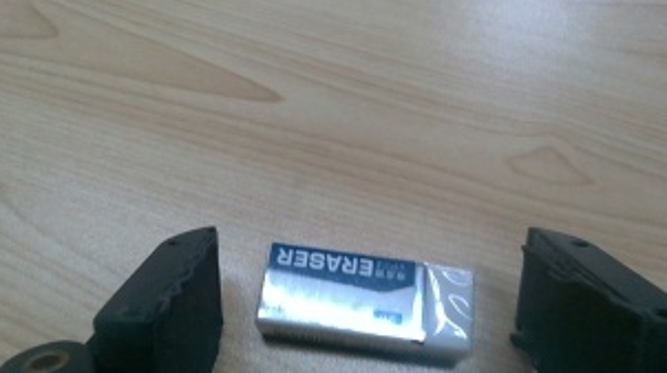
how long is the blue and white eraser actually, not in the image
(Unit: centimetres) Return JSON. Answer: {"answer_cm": 4.2}
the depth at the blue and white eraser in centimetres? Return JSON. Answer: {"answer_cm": 9.7}
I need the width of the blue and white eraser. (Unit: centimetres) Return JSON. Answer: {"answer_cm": 1.8}
